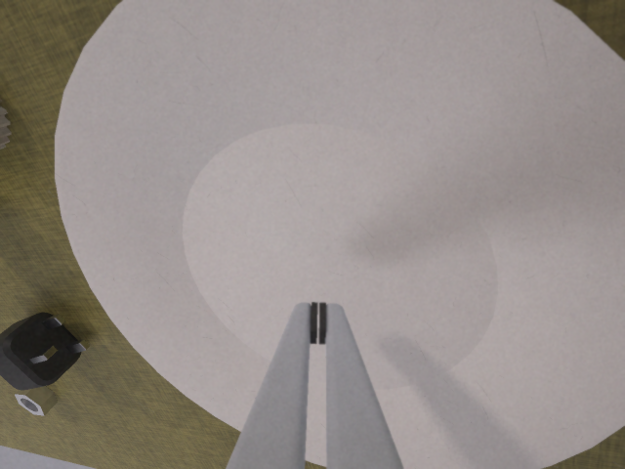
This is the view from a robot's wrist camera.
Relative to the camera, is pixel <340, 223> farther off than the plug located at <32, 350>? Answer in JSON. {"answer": false}
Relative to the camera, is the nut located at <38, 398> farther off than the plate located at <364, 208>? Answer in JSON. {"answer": true}
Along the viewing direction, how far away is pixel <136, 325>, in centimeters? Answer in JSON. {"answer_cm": 20.4}
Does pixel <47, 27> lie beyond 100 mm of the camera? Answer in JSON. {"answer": true}
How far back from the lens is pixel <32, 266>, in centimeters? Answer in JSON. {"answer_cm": 23.7}
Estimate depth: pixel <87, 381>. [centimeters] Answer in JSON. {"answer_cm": 29.7}
